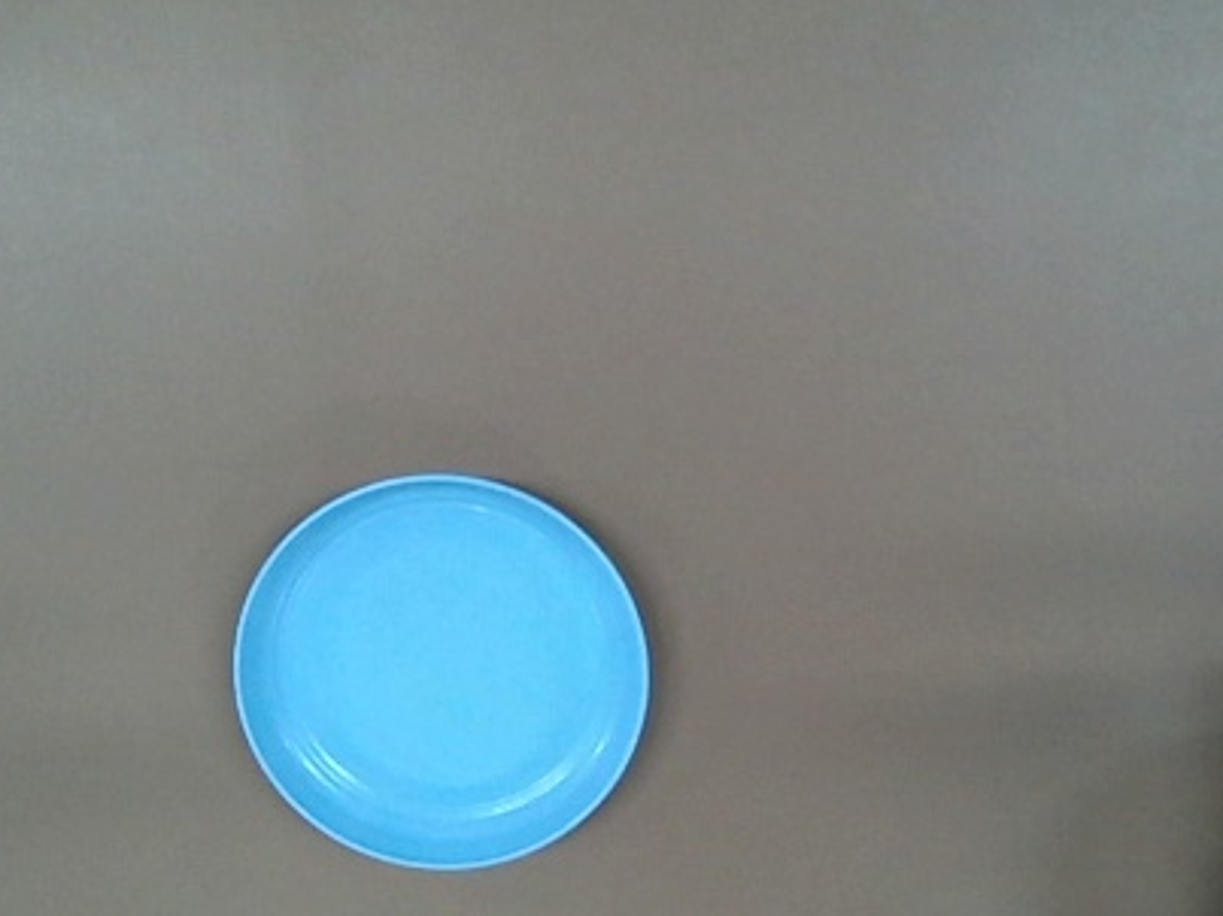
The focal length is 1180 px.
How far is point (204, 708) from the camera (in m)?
0.59
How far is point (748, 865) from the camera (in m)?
0.60
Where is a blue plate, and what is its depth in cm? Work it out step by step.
Position in the image: (444, 656)
Endpoints: (235, 673), (647, 673)
Apparent size = 647 - 235 = 412 px
Real size ≈ 20.0 cm
Distance from the camera = focal length · real size / apparent size = 1180 · 20.0 / 412 = 57.3 cm
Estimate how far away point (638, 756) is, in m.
0.59
